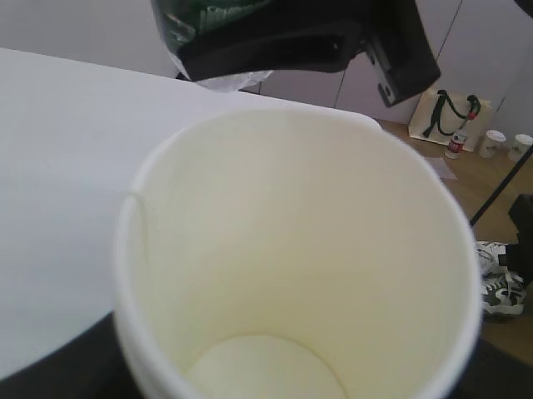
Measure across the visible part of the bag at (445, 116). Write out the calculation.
Physical span ≈ 36.4 cm
Edge pixels: (416, 109), (484, 126)
Span in pixels = √((484 − 416)² + (126 − 109)²) = 70 px
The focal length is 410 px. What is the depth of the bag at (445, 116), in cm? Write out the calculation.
Depth = focal length × physical span ÷ span in pixels = 410 × 36.4 ÷ 70 = 213.2 cm
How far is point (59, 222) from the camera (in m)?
0.28
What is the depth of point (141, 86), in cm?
46.2
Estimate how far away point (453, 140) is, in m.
2.13
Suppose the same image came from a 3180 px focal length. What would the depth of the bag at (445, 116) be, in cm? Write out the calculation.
Depth = focal length × physical span ÷ span in pixels = 3180 × 36.4 ÷ 70 = 1653.6 cm
